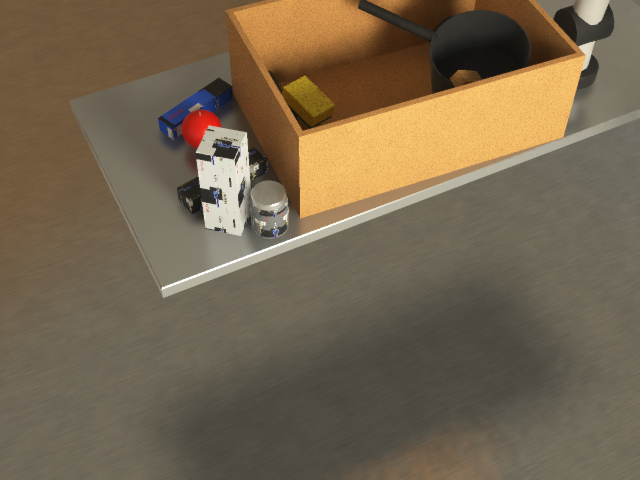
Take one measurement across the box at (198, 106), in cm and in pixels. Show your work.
True size ≈ 18.3 cm
Endpoints: (162, 131), (230, 85)
Size in pixels = √((230 − 162)² + (131 − 85)²) = 82 px
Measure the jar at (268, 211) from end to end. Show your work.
True size ≈ 11.2 cm
Endpoints: (267, 180), (270, 238)
Size in pixels = √((270 − 267)² + (238 − 180)²) = 58 px
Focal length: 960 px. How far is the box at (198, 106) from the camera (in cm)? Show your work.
Distance = focal length × true size / size in pixels = 960 × 18.3 / 82 = 214.2 cm
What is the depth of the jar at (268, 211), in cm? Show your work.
Distance = focal length × true size / size in pixels = 960 × 11.2 / 58 = 185.4 cm
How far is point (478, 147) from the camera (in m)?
1.950
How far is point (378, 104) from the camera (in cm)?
209.9
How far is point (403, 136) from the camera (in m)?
1.833
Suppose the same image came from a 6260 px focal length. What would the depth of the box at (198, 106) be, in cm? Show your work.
Distance = focal length × true size / size in pixels = 6260 × 18.3 / 82 = 1397.0 cm
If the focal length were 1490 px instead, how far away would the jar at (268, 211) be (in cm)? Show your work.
Distance = focal length × true size / size in pixels = 1490 × 11.2 / 58 = 287.7 cm
